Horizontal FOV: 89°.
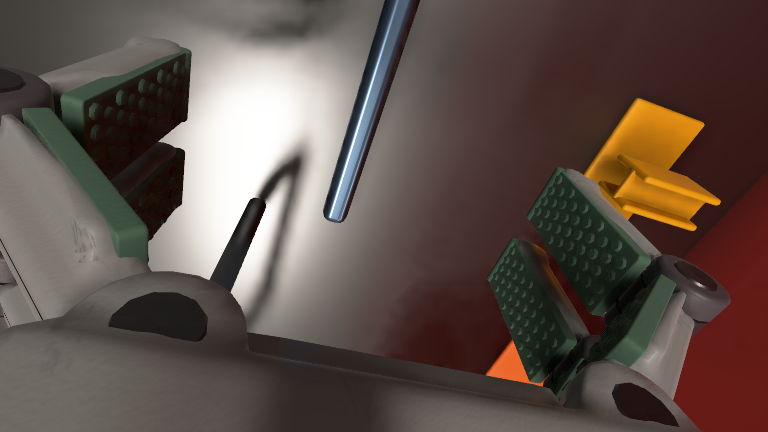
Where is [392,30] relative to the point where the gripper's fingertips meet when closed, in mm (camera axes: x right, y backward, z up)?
(10, -61, 79)

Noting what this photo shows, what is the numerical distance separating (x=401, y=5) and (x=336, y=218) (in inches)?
4.95

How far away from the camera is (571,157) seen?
0.248 m

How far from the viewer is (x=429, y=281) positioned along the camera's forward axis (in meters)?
0.303

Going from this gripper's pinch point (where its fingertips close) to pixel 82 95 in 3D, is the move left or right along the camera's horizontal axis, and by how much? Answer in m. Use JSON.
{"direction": "left", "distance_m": 0.046}

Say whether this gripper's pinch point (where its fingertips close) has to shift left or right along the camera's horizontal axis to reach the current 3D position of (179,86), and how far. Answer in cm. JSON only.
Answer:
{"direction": "left", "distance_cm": 4.7}

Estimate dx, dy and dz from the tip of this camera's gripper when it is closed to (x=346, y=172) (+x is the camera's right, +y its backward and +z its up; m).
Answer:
(-0.017, -0.103, 0.015)

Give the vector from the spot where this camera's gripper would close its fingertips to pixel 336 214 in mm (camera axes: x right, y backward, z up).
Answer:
(-24, -119, -9)

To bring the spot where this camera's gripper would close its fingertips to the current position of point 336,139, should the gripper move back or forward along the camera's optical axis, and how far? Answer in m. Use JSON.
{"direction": "forward", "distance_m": 0.108}

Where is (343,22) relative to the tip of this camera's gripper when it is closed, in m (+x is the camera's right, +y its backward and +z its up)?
(-0.015, -0.073, 0.089)

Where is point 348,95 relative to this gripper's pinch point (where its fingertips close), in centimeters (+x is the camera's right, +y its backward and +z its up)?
(-1.5, -9.4, 5.8)

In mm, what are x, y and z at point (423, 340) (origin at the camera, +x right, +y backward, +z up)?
(34, -342, -108)

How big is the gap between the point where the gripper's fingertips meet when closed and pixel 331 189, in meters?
0.115

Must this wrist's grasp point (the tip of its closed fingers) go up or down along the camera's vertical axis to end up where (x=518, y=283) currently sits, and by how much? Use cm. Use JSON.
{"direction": "down", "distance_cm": 3.3}

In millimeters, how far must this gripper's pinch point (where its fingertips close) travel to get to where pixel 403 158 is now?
120

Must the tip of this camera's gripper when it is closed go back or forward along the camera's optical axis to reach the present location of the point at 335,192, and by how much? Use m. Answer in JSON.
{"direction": "forward", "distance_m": 0.111}

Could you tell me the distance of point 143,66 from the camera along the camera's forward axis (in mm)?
86

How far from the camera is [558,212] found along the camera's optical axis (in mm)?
121
